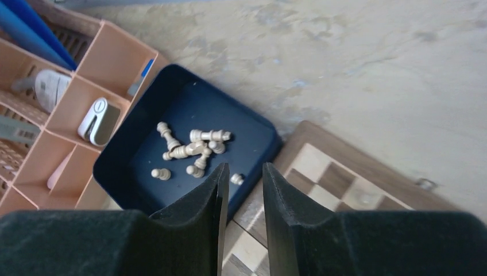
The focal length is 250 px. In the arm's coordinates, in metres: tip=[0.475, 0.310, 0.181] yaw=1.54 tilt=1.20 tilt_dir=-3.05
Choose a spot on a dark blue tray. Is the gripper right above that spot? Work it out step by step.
Dark blue tray: pixel (181, 100)
Going straight down, the gripper lands at: (286, 191)
Error right in the image ≈ -0.149 m
Error up in the image ≈ 0.137 m
Image right, in the arm's axes = (cos(yaw), sin(yaw)) = (cos(1.54), sin(1.54)) = (0.031, 1.000)
Image up, in the arm's axes = (-sin(yaw), cos(yaw)) = (-1.000, 0.031)
Move = error right * image right + error up * image up = -0.149 * (0.031, 1.000) + 0.137 * (-1.000, 0.031) = (-0.142, -0.145) m
Goal = tip + move = (0.475, 0.310) + (-0.142, -0.145) = (0.333, 0.165) m
Length of the move = sqrt((-0.142)^2 + (-0.145)^2) = 0.203 m
Lined up (within 0.02 m)? 0.203 >= 0.02, so no
